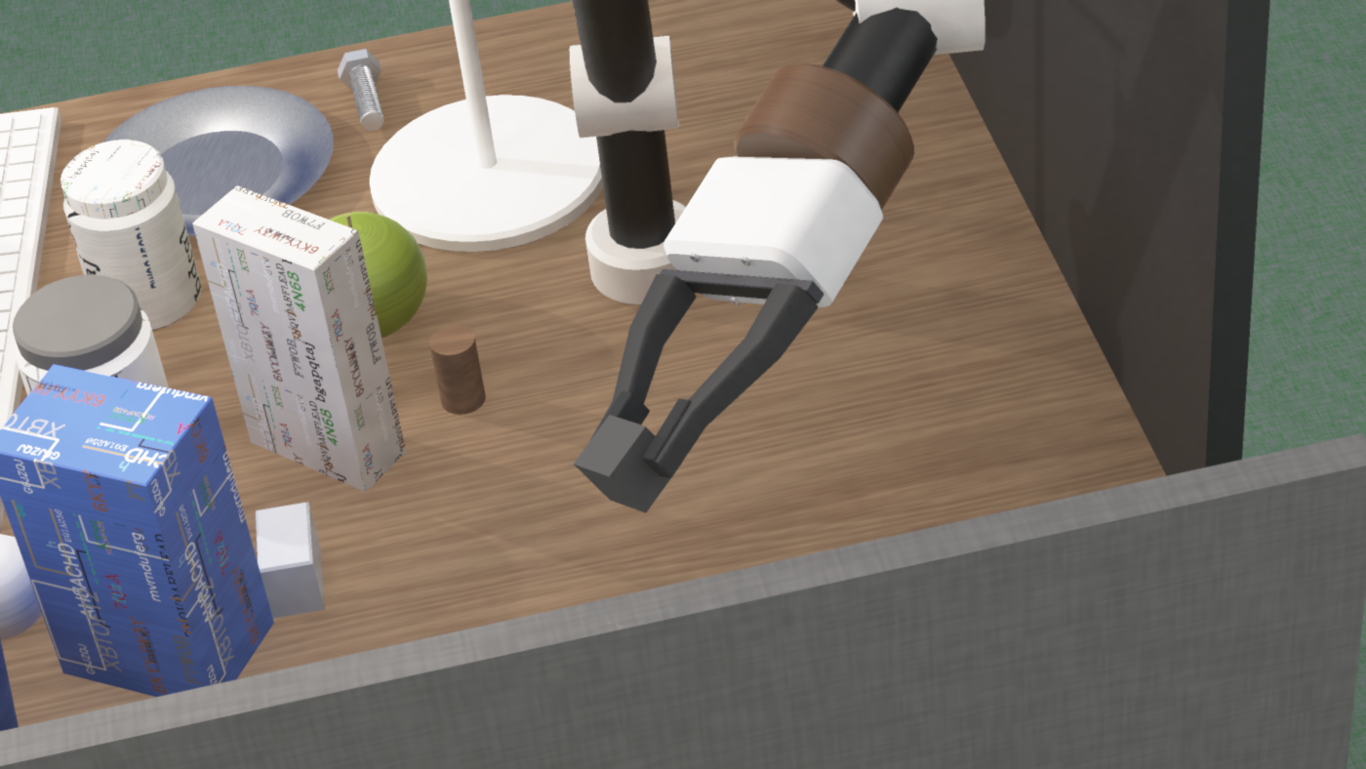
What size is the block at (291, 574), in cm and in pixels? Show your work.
Physical size ~ 5.9 cm
Endpoints: (280, 506), (298, 613)
Size in the image = sqrt((298 - 280)**2 + (613 - 506)**2) = 109 px
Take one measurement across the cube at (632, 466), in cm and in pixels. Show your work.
Physical size ~ 3.8 cm
Endpoints: (592, 437), (663, 489)
Size in the image = sqrt((663 - 592)**2 + (489 - 437)**2) = 88 px
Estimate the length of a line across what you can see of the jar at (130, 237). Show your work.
Physical size ~ 11.7 cm
Endpoints: (103, 142), (157, 329)
Size in the image = sqrt((157 - 103)**2 + (329 - 142)**2) = 195 px
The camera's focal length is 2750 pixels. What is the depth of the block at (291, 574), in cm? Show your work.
Distance = focal length * physical size / size in the image = 2750 * 5.9 / 109 = 148.9 cm
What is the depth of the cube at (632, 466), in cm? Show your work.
Distance = focal length * physical size / size in the image = 2750 * 3.8 / 88 = 118.8 cm
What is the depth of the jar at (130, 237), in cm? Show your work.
Distance = focal length * physical size / size in the image = 2750 * 11.7 / 195 = 165.0 cm
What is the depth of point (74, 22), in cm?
335.8
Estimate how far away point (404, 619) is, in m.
1.475
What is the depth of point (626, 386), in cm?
121.6
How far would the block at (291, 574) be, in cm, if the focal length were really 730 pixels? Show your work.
Distance = focal length * physical size / size in the image = 730 * 5.9 / 109 = 39.5 cm
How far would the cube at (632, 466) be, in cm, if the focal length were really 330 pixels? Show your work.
Distance = focal length * physical size / size in the image = 330 * 3.8 / 88 = 14.2 cm
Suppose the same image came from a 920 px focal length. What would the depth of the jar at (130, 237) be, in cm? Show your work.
Distance = focal length * physical size / size in the image = 920 * 11.7 / 195 = 55.2 cm
